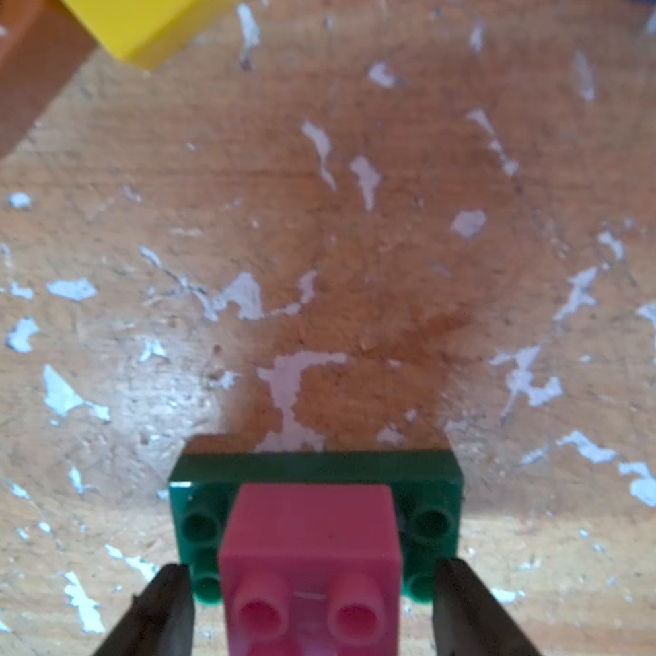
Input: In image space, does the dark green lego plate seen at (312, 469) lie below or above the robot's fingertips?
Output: Above.
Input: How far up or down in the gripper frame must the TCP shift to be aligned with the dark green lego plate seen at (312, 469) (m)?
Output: Up 0.018 m.
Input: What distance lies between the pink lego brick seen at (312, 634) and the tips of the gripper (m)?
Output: Around 0.016 m.
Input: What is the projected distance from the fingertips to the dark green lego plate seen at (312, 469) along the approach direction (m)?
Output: Around 0.013 m.
